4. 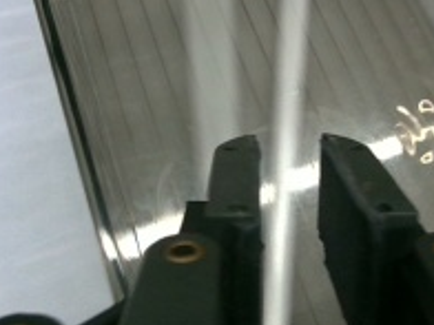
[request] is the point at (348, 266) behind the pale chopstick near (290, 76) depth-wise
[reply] no
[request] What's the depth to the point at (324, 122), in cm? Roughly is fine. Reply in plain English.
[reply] By my estimate, the point at (324, 122) is 19 cm from the camera.
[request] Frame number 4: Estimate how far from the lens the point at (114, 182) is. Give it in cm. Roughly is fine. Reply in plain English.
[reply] Seen from the camera, the point at (114, 182) lies at a depth of 18 cm.
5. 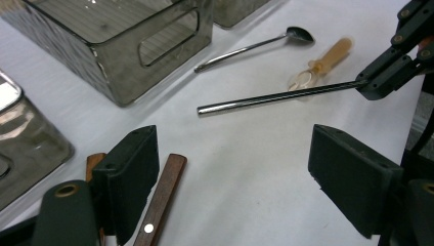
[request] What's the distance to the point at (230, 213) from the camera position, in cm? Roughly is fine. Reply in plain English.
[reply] From the lens, the point at (230, 213) is about 17 cm away.
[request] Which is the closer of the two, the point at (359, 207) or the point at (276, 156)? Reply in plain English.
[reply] The nearer to the camera, of the point at (359, 207) and the point at (276, 156), is the point at (359, 207).
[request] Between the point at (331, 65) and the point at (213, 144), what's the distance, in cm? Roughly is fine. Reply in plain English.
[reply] Measured point to point, the point at (331, 65) and the point at (213, 144) are 18 cm apart.
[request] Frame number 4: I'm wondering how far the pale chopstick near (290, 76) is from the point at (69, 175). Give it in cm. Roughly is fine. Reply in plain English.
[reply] The direct distance between the point at (69, 175) and the pale chopstick near (290, 76) works out to 9 cm.
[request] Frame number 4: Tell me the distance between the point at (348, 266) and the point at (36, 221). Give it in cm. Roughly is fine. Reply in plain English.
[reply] Measured point to point, the point at (348, 266) and the point at (36, 221) are 12 cm apart.
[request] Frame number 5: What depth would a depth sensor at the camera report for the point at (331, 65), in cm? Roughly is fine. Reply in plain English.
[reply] The distance between the lens and the point at (331, 65) is 27 cm.
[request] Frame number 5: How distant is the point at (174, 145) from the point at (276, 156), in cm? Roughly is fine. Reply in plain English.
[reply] The point at (276, 156) and the point at (174, 145) sit about 10 cm from each other.
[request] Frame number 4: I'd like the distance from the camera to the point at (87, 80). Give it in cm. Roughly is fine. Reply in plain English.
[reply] The point at (87, 80) has a depth from the camera of 19 cm.
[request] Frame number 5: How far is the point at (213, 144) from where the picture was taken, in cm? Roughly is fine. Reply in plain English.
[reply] The point at (213, 144) lies at roughly 21 cm from the camera.
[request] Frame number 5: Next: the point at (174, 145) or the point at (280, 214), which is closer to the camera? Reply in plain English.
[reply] Comparing the point at (174, 145) and the point at (280, 214), the smaller distance from the camera belongs to the point at (280, 214).
